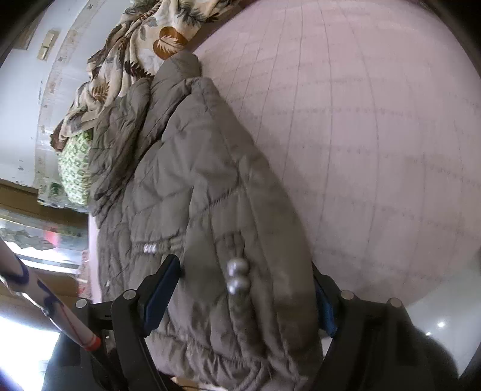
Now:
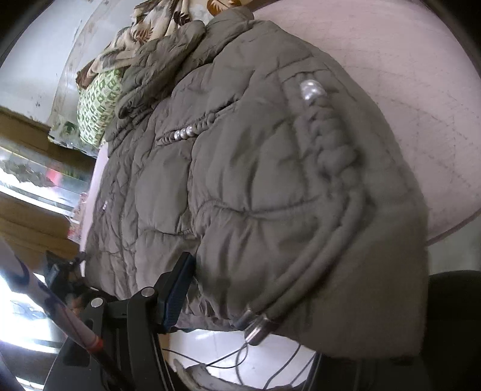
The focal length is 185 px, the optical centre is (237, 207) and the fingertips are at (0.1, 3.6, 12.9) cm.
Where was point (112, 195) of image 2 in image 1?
[111, 279]
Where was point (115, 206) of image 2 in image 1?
[116, 291]
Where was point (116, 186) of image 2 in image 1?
[113, 273]
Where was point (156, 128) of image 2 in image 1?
[129, 223]
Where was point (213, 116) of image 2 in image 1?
[168, 243]
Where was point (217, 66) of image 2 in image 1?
[161, 165]
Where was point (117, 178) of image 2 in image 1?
[111, 264]
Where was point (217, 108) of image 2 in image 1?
[170, 236]
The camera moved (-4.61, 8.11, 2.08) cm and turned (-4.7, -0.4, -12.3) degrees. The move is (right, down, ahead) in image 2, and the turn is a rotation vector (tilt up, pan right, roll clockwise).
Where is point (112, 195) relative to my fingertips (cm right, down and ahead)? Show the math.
Match in image 1: (111, 279)
Lens distortion: too large to triangulate
Depth by eye: about 25.8 cm
Right of the camera: about -20.9 cm
Down from the camera: about -2.1 cm
Offset = (right, down, depth) - fingertips = (-20.9, -2.1, 25.8) - (0.1, 3.6, 12.9) = (-21.0, -5.7, 12.9) cm
Between the fingers? no
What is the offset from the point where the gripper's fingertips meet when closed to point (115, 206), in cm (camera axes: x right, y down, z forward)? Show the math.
Match in image 1: (116, 291)
Lens distortion: too large to triangulate
Depth by eye: about 23.4 cm
Right of the camera: about -18.4 cm
Down from the camera: about -0.2 cm
Offset = (right, down, depth) - fingertips = (-18.4, -0.2, 23.4) - (0.1, 3.6, 12.9) = (-18.5, -3.8, 10.5) cm
Between the fingers? no
